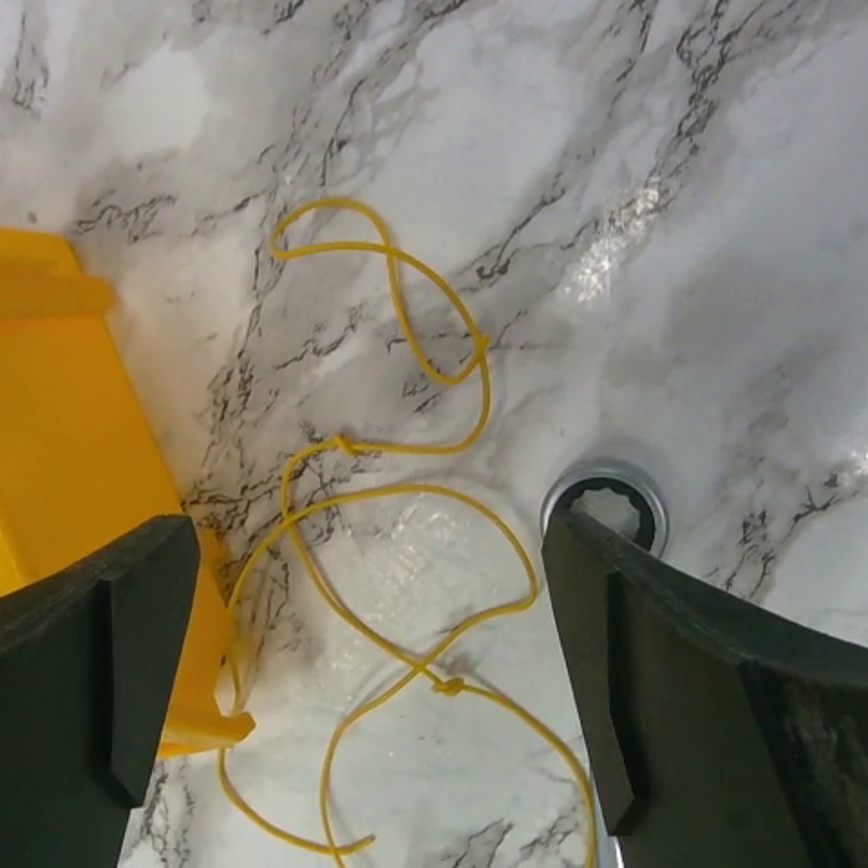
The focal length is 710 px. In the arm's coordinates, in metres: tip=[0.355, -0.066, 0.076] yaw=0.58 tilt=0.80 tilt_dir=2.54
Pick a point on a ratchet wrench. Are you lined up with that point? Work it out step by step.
Ratchet wrench: pixel (610, 492)
Going straight down, the gripper lands at: (453, 477)
Offset right in the picture ≈ 0.045 m
Offset up in the picture ≈ -0.001 m
Picture right, in the arm's axes = (cos(yaw), sin(yaw)) = (cos(0.58), sin(0.58)) = (0.836, 0.548)
Picture up, in the arm's axes = (-sin(yaw), cos(yaw)) = (-0.548, 0.836)
Move = offset right × picture right + offset up × picture up = 0.045 × (0.836, 0.548) + (-0.001) × (-0.548, 0.836) = (0.038, 0.024) m
New position = tip + move = (0.355, -0.066) + (0.038, 0.024) = (0.393, -0.042) m
Distance to move = √(0.038² + 0.024²) = 0.045 m
Lined up (within 0.02 m)? 0.045 ≥ 0.02, so no
